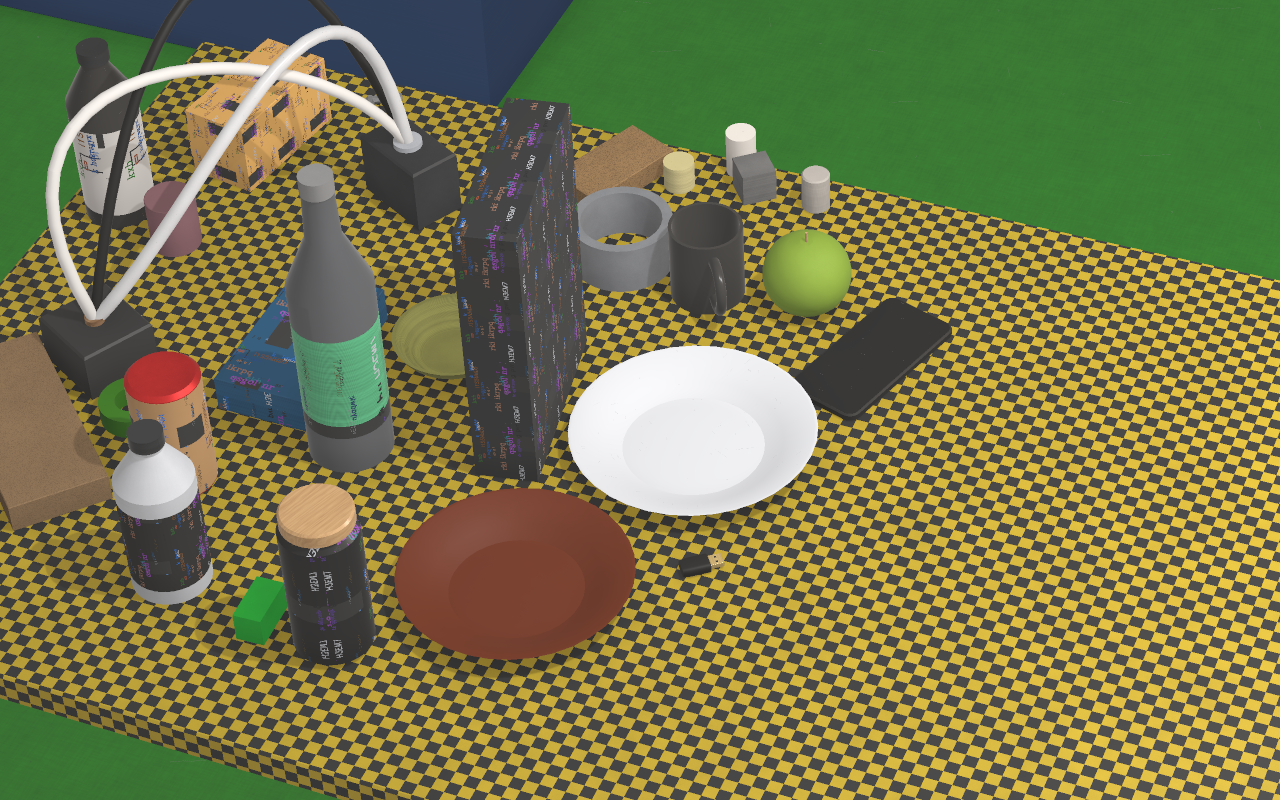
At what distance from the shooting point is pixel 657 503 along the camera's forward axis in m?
2.879

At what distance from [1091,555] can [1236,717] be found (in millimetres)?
211

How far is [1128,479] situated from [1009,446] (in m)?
0.108

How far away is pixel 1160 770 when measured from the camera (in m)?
2.653

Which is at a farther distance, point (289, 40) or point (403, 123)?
point (289, 40)

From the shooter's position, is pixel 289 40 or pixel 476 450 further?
pixel 289 40

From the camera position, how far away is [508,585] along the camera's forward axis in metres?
2.830

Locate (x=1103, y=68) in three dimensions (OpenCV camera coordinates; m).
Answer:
(0.639, -0.457, 4.659)

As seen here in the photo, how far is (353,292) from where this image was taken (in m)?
2.825

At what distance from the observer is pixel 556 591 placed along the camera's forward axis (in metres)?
2.822

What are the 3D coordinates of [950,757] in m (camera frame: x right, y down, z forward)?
(0.246, 0.283, 2.673)

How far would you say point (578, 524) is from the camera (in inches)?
112.79

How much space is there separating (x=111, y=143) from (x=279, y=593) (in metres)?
0.560

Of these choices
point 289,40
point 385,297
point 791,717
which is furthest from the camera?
point 289,40

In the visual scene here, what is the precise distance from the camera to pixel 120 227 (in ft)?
10.540

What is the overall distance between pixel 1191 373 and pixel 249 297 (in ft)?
2.835

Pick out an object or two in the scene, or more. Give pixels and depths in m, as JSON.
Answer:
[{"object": "cylinder", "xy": [679, 172], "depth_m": 3.196}, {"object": "box", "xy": [520, 288], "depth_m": 2.779}]

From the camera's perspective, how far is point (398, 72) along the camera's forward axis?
465.3 centimetres
